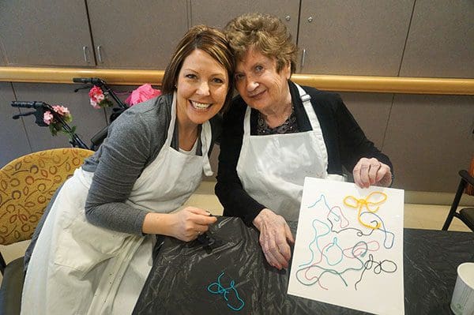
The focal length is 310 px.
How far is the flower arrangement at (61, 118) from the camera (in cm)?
171.4
